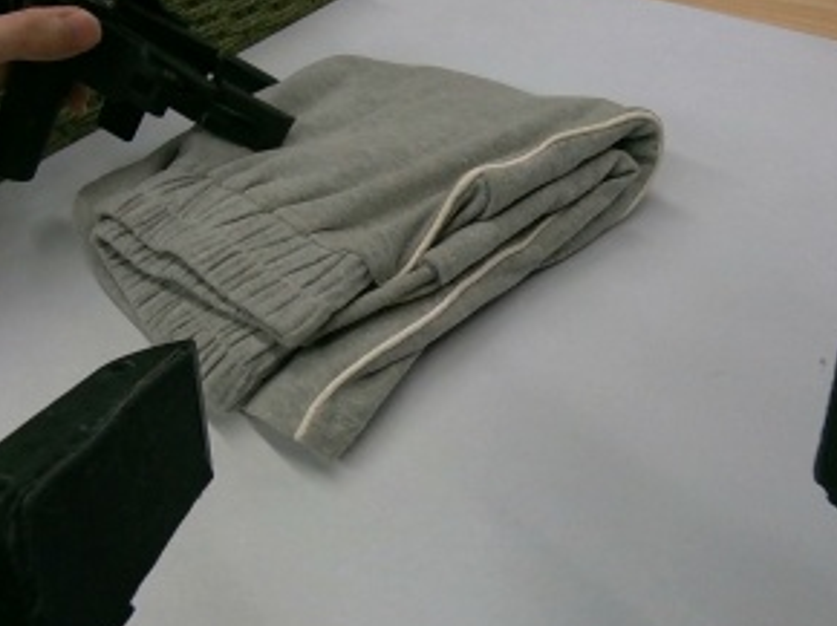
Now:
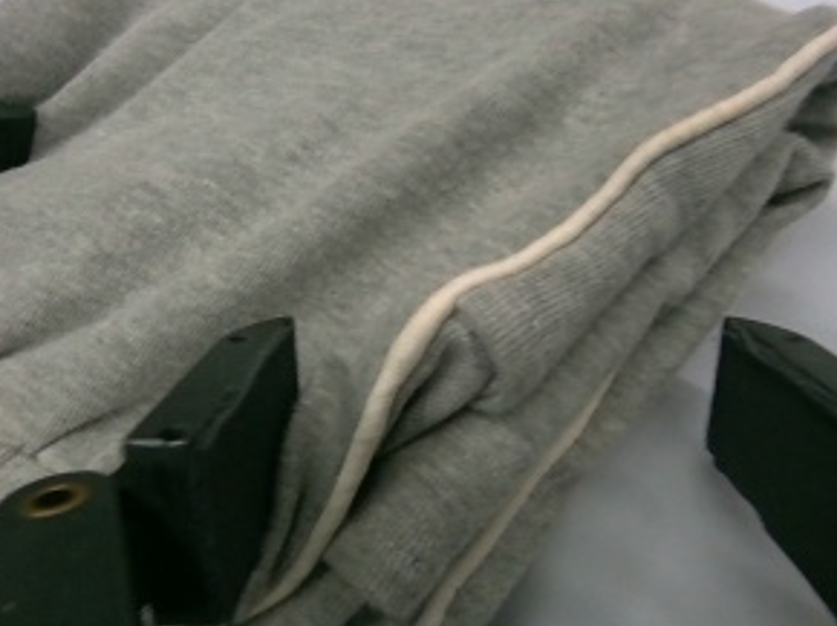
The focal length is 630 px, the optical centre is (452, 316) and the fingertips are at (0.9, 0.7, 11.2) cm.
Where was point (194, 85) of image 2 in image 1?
[382, 121]
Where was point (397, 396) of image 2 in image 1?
[456, 201]
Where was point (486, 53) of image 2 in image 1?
[515, 118]
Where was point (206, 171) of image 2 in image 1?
[388, 151]
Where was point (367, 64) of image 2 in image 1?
[463, 120]
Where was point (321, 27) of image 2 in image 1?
[445, 106]
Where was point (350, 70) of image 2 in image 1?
[455, 121]
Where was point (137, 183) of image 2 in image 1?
[359, 151]
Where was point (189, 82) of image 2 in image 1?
[379, 120]
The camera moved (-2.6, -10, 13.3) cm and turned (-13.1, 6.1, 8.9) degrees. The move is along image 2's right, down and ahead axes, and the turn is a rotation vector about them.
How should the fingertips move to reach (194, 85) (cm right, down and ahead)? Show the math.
In image 1: (382, 121)
Lens distortion: small
Without the rotation = (382, 121) rotated by (13.1, -6.1, -8.9) degrees = (256, -37)
Parallax in y = -37 - 85 = -122 px
Pixels from centre = -37 - 316 = -353 px
Depth = (focal length * move down - pixels from centre * move ahead) / parallax = (630 * (-10) - (-353) * 13.3) / (-122) = (-6300 - (-4694.9)) / (-122) = -1605.1 / (-122) = 13.2 cm
Right of the camera = (x - centre x) * depth / focal length = (194 - 452) * 13.2 / 630 = -5.4 cm
Down from the camera = (y - centre y) * depth / focal length = (85 - 316) * 13.2 / 630 = -4.8 cm
From the fingertips = (right, down, depth) - fingertips = (-5.4, -4.8, 13.2) - (0.9, 0.7, 11.2) = (-6.3, -5.5, 2.0) cm
Between the fingers? no
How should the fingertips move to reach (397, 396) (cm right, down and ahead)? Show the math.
In image 1: (456, 201)
Lens distortion: small
Without the rotation = (456, 201) rotated by (13.1, -6.1, -8.9) degrees = (355, 48)
Parallax in y = 48 - 396 = -348 px
Pixels from centre = 48 - 316 = -268 px
Depth = (focal length * move down - pixels from centre * move ahead) / parallax = (630 * (-10) - (-268) * 13.3) / (-348) = (-6300 - (-3564.4)) / (-348) = -2735.6 / (-348) = 7.9 cm
Right of the camera = (x - centre x) * depth / focal length = (397 - 452) * 7.9 / 630 = -0.7 cm
Down from the camera = (y - centre y) * depth / focal length = (396 - 316) * 7.9 / 630 = 1.0 cm
From the fingertips = (right, down, depth) - fingertips = (-0.7, 1.0, 7.9) - (0.9, 0.7, 11.2) = (-1.6, 0.3, -3.3) cm
Between the fingers? maybe
